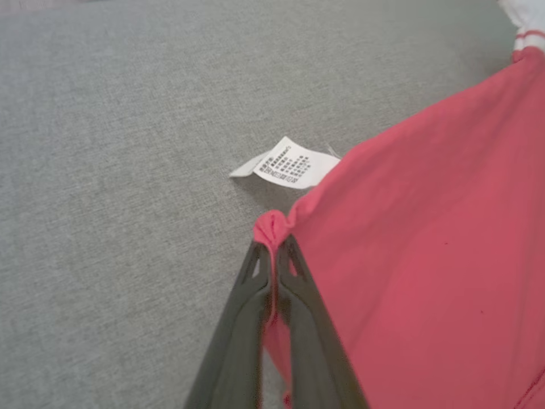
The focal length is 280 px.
Of the garment @ (448, 272) and pixel (89, 179), the one with the larger depth is the garment @ (448, 272).
As for pixel (118, 249) and pixel (70, 25), the farther away is pixel (70, 25).
Pixel (280, 50) has a depth from the camera of 21 cm.
The distance between the lens and pixel (386, 53) is 23 cm.
The camera is separated from pixel (137, 124) by 16 cm.
